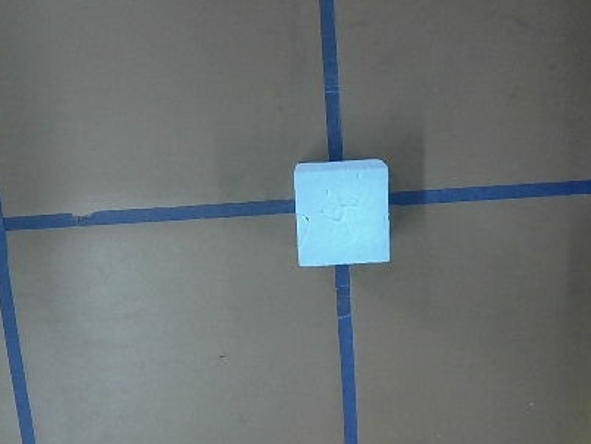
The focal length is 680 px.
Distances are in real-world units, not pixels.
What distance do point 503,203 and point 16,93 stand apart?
0.348m

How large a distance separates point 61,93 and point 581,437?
1.497ft

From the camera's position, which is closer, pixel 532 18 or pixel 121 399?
pixel 532 18

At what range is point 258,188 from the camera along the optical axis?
1.600 ft

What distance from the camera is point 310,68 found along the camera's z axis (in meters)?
0.474

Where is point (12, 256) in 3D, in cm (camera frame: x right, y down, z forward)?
(-20.4, 2.5, 49.9)

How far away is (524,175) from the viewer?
48.0 centimetres

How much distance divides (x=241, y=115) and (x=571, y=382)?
312 mm

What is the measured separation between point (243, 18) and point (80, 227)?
186 millimetres

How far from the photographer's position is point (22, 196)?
0.492 metres

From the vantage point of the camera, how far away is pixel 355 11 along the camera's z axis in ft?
1.536

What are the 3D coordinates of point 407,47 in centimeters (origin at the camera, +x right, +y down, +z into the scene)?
(7.7, -11.8, 47.0)

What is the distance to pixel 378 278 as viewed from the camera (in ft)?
1.623

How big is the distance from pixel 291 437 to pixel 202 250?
0.158 m

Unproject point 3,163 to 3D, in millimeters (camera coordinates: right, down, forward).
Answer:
(-205, -41, 490)

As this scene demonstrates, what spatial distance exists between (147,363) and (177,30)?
0.240 m

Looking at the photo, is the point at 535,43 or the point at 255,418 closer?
the point at 535,43

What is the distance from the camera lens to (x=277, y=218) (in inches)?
19.31

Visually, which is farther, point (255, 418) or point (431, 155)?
point (255, 418)

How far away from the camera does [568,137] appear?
0.476 metres

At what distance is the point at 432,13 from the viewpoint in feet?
1.531
